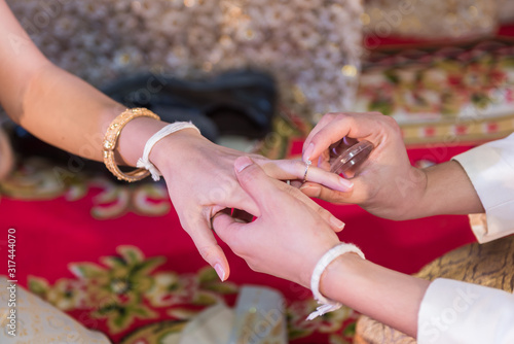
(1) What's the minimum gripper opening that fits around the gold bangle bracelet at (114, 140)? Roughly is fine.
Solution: 3 in
